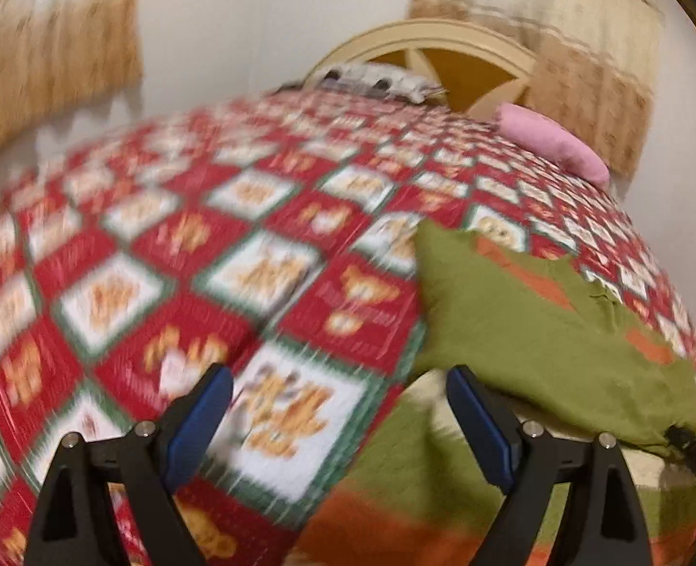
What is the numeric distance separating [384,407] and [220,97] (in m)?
2.08

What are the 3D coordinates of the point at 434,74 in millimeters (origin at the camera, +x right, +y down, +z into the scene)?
(482, -1130, 1266)

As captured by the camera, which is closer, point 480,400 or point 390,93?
point 480,400

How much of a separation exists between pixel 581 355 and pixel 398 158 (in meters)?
0.41

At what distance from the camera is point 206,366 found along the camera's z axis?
0.499 feet

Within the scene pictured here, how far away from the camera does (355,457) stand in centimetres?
12.3

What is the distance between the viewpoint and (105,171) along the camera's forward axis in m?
0.34

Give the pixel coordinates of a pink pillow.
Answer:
(552, 141)

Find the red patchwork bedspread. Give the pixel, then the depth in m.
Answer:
[160, 266], 0.206 m

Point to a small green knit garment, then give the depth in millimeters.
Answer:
[529, 325], 181 millimeters

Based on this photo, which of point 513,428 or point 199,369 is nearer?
point 513,428

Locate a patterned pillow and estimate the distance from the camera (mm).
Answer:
[379, 78], 1125 mm

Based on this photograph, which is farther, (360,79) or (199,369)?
(360,79)

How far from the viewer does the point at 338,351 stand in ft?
0.56

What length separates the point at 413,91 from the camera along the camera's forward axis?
108.2 cm

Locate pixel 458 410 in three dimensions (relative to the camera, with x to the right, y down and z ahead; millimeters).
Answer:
(42, 48, 99)

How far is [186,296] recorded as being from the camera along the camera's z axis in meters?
0.19

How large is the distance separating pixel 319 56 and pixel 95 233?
5.951 ft

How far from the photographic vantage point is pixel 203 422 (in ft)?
0.26

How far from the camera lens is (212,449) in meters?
0.12

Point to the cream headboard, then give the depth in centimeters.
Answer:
[442,49], 115.9 centimeters

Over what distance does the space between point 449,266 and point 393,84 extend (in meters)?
1.25
